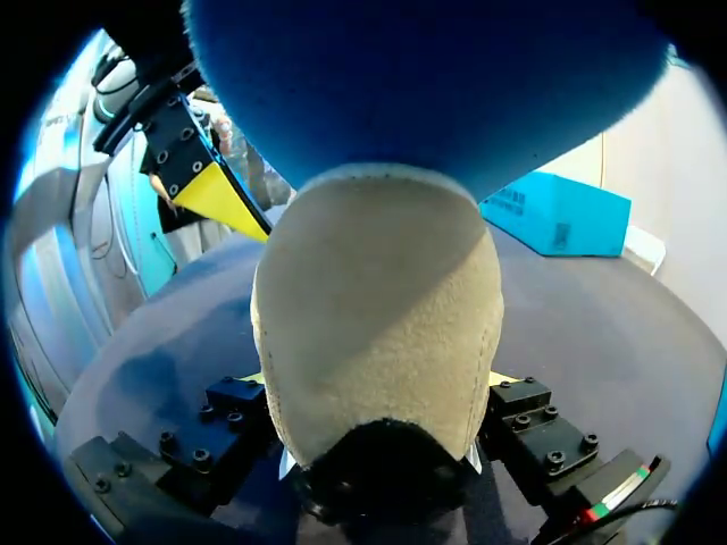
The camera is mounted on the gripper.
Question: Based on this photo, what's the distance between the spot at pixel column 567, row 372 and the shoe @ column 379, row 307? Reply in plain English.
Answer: About 18 centimeters, straight-line.

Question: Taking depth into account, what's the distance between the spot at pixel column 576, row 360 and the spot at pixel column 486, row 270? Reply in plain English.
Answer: It comes to 17 centimeters.

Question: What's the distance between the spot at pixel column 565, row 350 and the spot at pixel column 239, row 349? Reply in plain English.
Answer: About 28 centimeters apart.

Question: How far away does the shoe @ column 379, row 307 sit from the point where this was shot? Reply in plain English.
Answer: The shoe @ column 379, row 307 sits about 5 centimeters away.

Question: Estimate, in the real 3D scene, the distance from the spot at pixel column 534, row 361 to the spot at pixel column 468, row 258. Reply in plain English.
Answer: Approximately 15 centimeters.

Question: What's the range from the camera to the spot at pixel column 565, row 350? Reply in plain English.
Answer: Looks like 15 centimeters.

